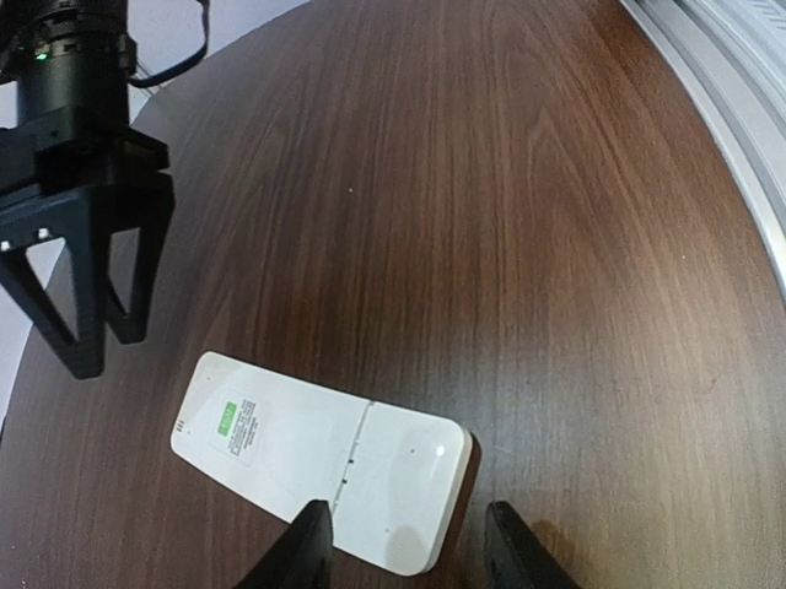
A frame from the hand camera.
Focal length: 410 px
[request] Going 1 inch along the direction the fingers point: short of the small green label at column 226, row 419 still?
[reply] Yes
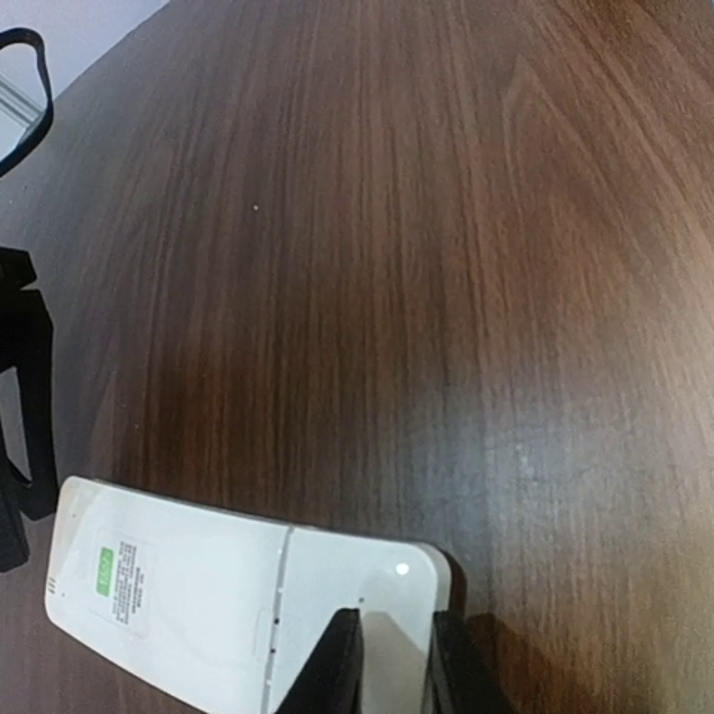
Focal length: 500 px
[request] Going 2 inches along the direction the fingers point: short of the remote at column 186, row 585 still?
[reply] No
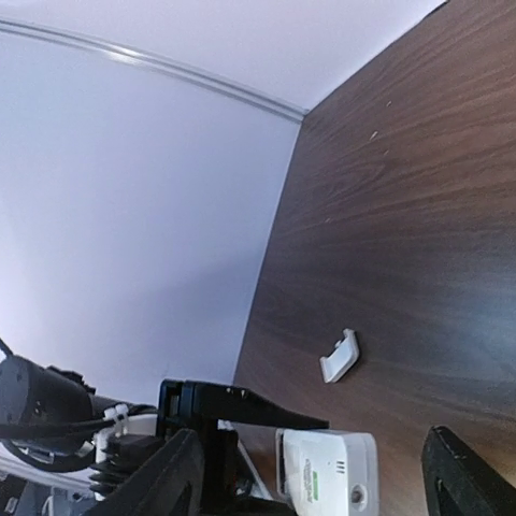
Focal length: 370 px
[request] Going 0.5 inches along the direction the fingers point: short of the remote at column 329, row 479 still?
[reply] Yes
